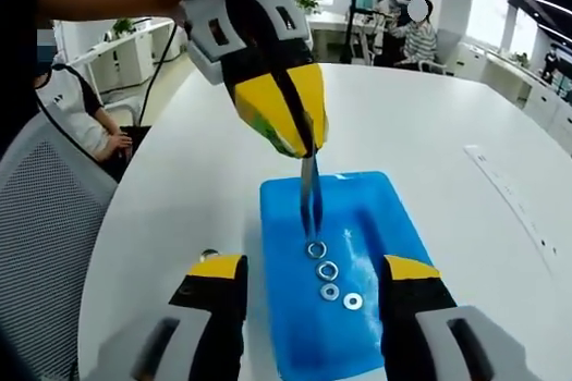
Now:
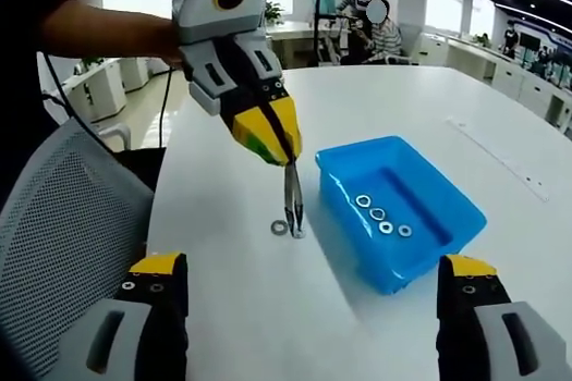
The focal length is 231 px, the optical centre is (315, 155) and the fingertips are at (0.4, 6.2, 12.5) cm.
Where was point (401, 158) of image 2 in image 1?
[380, 201]
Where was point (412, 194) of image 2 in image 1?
[382, 250]
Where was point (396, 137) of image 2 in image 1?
[381, 174]
